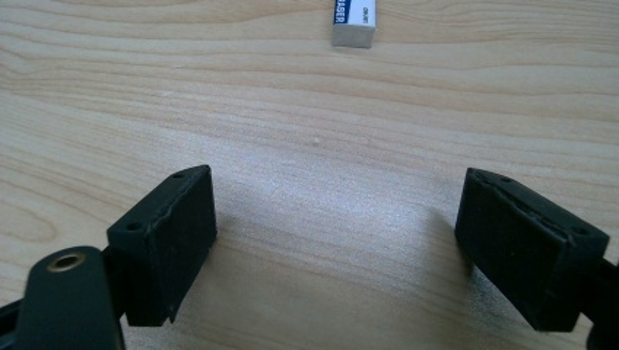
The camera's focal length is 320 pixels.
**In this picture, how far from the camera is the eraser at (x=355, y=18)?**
Roughly 13.1 centimeters from the viewpoint.

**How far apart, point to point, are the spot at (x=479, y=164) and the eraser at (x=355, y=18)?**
Close to 7.6 centimeters.

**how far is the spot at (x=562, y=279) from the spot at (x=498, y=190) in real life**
About 2.2 centimeters apart.

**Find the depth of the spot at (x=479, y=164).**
The spot at (x=479, y=164) sits about 11.3 centimeters away.

